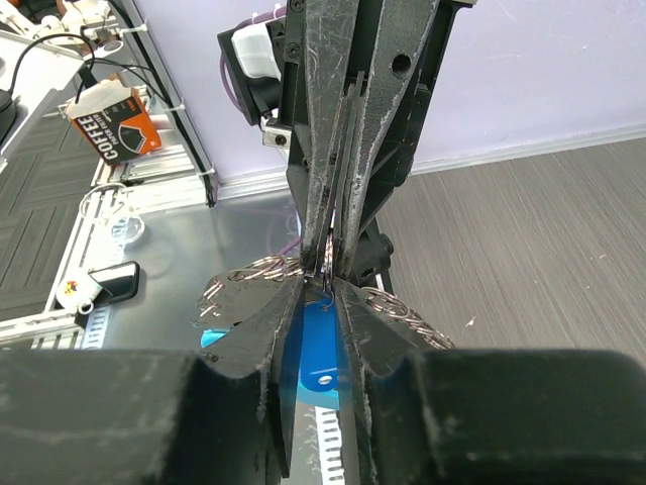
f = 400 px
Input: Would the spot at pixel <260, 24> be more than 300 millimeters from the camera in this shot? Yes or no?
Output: Yes
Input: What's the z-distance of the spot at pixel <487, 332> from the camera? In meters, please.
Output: About 0.567 meters from the camera.
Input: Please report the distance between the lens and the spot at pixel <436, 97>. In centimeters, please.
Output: Estimated at 72.7 centimeters.
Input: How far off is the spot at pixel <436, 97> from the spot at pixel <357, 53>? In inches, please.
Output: I'd say 25.2 inches.
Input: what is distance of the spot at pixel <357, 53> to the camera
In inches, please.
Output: The camera is 5.9 inches from the spot at pixel <357, 53>.
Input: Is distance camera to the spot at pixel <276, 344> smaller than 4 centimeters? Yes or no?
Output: No
